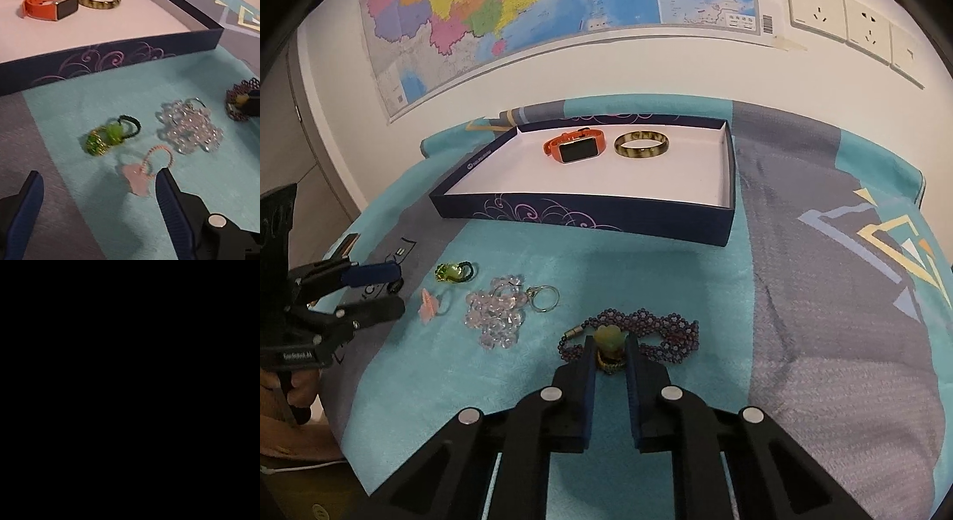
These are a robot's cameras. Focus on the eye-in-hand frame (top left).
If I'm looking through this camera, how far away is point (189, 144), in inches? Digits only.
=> 7.1
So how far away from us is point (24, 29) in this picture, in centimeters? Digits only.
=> 23.1
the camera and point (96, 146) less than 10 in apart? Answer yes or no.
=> yes
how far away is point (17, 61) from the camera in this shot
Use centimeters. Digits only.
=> 15.5
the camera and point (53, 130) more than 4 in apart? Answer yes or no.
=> yes
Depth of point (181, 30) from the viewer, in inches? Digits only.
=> 11.8
